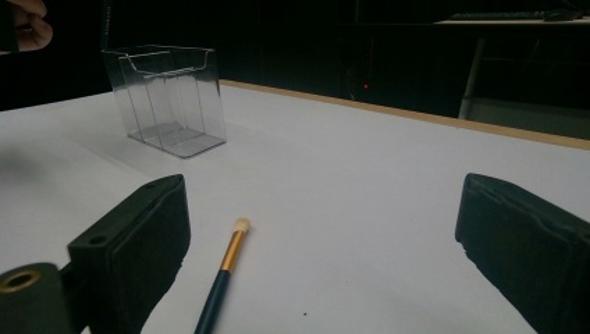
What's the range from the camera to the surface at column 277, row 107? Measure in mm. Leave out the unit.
471
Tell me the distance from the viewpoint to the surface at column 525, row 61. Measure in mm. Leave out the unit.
1393
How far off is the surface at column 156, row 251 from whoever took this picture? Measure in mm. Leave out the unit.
72
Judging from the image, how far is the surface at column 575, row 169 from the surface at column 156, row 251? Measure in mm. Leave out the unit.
349
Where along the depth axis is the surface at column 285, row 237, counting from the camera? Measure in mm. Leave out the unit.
203
